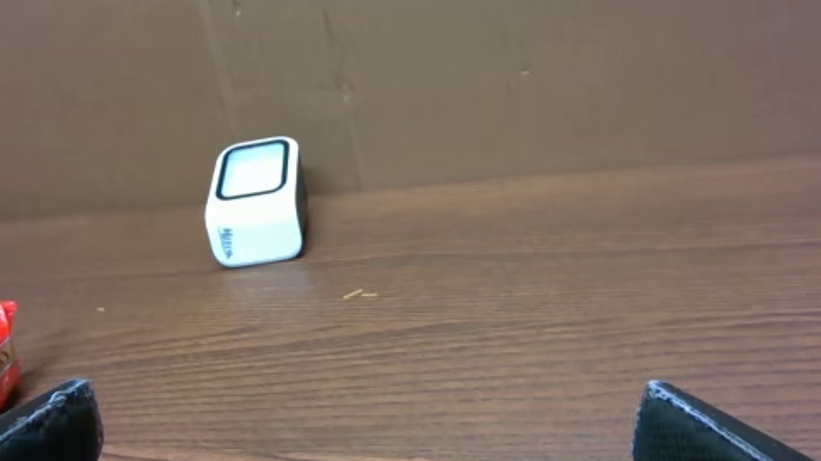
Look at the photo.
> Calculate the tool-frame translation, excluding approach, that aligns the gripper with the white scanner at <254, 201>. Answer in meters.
The alignment correction needed for the white scanner at <254, 201> in the gripper's own frame is 0.107 m left and 0.140 m down.
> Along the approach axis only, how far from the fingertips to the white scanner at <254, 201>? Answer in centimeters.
The along-axis distance from the fingertips to the white scanner at <254, 201> works out to 40.7 cm.
